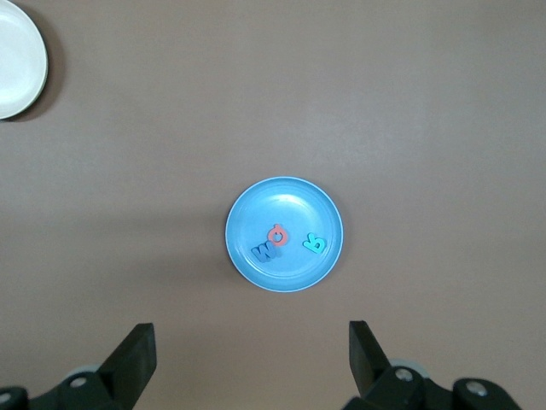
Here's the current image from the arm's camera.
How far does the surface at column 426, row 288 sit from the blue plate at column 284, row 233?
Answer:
27.0 centimeters
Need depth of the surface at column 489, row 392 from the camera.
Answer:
9.2 centimeters
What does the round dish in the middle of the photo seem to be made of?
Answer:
It seems to be made of smooth, slightly shiny plastic.
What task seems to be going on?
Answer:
Sorting or moving small letters
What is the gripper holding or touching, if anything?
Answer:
Nothing
